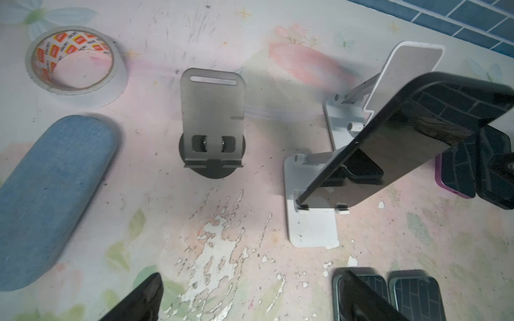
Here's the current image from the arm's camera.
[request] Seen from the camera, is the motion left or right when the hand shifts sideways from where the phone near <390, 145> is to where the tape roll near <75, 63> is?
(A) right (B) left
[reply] B
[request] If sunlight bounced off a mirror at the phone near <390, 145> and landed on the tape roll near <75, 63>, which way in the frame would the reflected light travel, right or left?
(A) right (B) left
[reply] B
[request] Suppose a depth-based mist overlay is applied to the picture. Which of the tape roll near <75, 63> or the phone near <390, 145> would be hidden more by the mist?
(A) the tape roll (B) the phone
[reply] A
